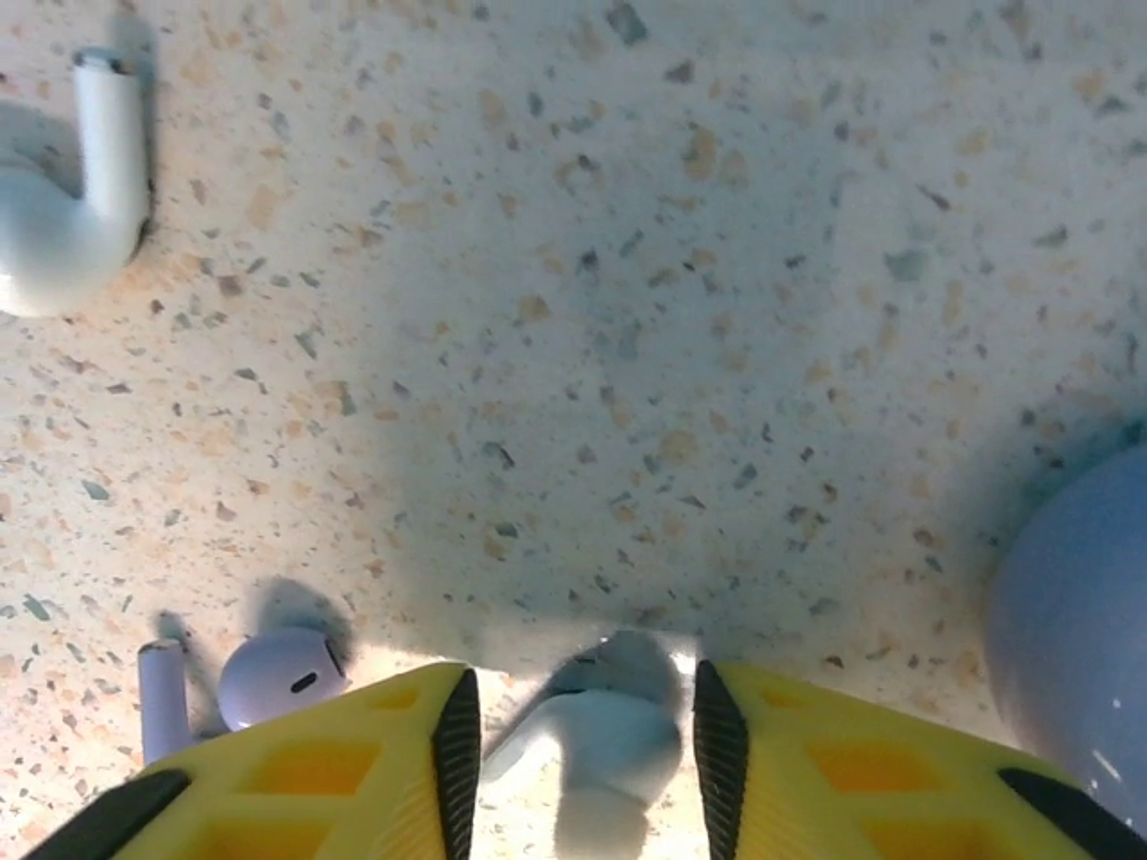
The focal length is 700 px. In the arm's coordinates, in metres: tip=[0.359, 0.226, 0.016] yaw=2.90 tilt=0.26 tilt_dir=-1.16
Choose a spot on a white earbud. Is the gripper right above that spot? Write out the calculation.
White earbud: pixel (63, 217)
Spot straight below the gripper: (587, 692)
Offset right in the picture ≈ -0.064 m
Offset up in the picture ≈ 0.062 m
Picture right, in the arm's axes = (cos(yaw), sin(yaw)) = (cos(2.90), sin(2.90)) = (-0.971, 0.239)
Picture up, in the arm's axes = (-sin(yaw), cos(yaw)) = (-0.239, -0.971)
Move = offset right · picture right + offset up · picture up = -0.064 · (-0.971, 0.239) + 0.062 · (-0.239, -0.971) = (0.047, -0.075) m
Goal = tip + move = (0.359, 0.226) + (0.047, -0.075) = (0.406, 0.151) m
Distance to move = √(0.047² + (-0.075)²) = 0.089 m
Lined up (within 0.02 m)? 0.089 ≥ 0.02, so no
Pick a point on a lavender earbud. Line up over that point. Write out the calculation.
Lavender earbud: pixel (278, 678)
Spot straight below the gripper: (587, 692)
Offset right in the picture ≈ -0.042 m
Offset up in the picture ≈ 0.001 m
Picture right, in the arm's axes = (cos(yaw), sin(yaw)) = (cos(2.90), sin(2.90)) = (-0.971, 0.239)
Picture up, in the arm's axes = (-sin(yaw), cos(yaw)) = (-0.239, -0.971)
Move = offset right · picture right + offset up · picture up = -0.042 · (-0.971, 0.239) + 0.001 · (-0.239, -0.971) = (0.041, -0.011) m
Goal = tip + move = (0.359, 0.226) + (0.041, -0.011) = (0.400, 0.215) m
Distance to move = √(0.041² + (-0.011)²) = 0.042 m
Lined up already (within 0.02 m)? 0.042 ≥ 0.02, so no
